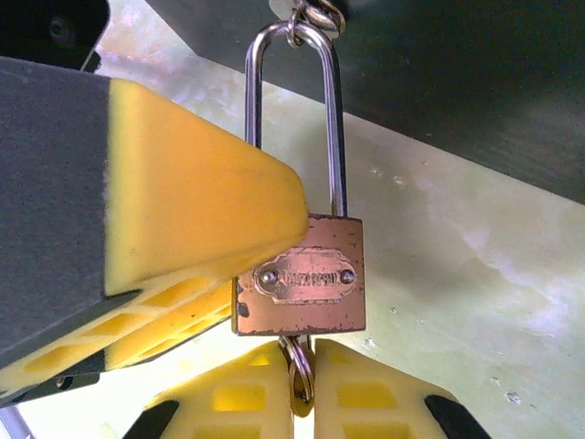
What's the depth to the tiny metal key near (x=300, y=380)?
1) 7.9 centimetres
2) 13.6 centimetres
Answer: 1
how much behind the point at (x=193, y=291) is the point at (x=122, y=16)
1) 55.5 centimetres
2) 17.9 centimetres
3) 31.5 centimetres
4) 10.1 centimetres
Answer: 2
What distance separates the point at (x=438, y=146) from the camera?
1) 19.8 centimetres
2) 12.6 centimetres
Answer: 2
the small brass-gold padlock near (x=302, y=278) vs the point at (x=171, y=94), which is further away
1) the small brass-gold padlock near (x=302, y=278)
2) the point at (x=171, y=94)
Answer: 2
Camera-to-point at (x=541, y=165) range?
1) 9.9 centimetres
2) 4.9 centimetres
3) 41.0 centimetres
4) 20.2 centimetres
Answer: 1
For this image, is the point at (x=465, y=297) less than 15 centimetres away from the camera?
1) No
2) Yes
Answer: 2
